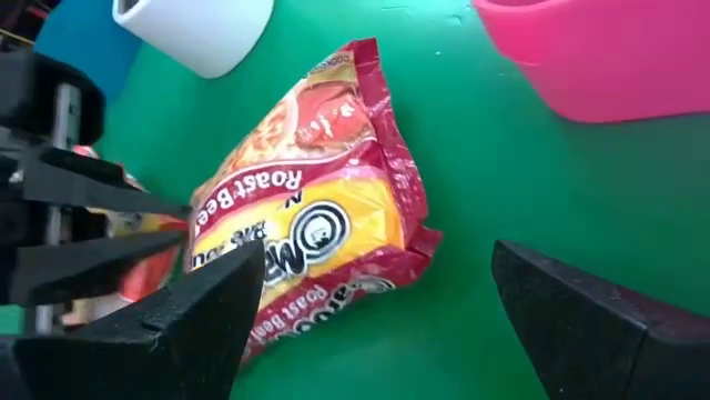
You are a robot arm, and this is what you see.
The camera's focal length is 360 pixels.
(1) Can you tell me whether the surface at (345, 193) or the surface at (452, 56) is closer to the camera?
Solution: The surface at (345, 193).
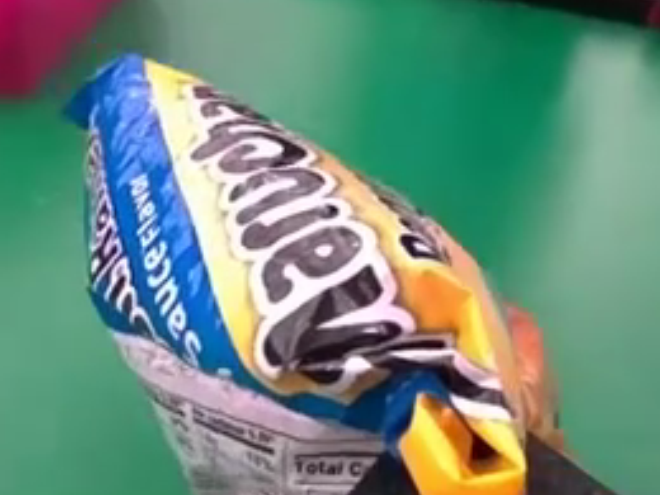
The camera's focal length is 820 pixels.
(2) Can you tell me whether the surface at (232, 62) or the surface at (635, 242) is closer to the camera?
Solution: The surface at (635, 242).
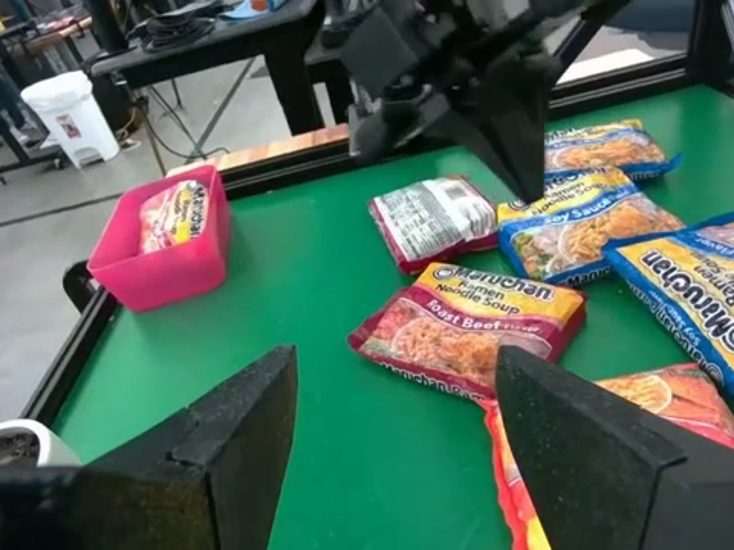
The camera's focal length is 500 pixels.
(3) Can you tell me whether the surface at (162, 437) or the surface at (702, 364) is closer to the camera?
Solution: The surface at (162, 437).
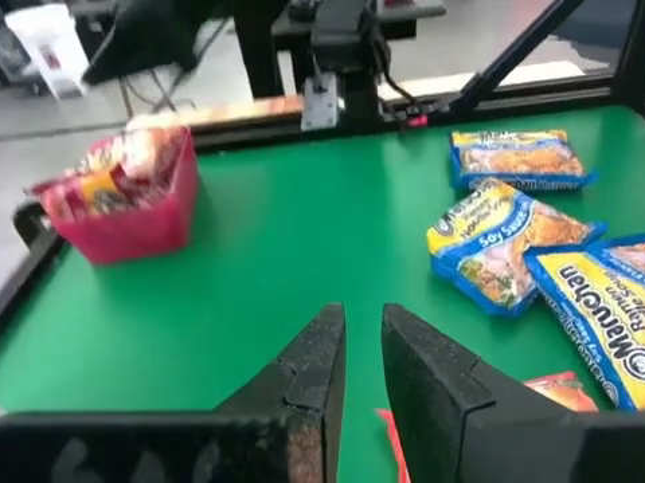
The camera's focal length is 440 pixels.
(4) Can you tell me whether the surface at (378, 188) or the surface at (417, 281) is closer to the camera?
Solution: The surface at (417, 281).
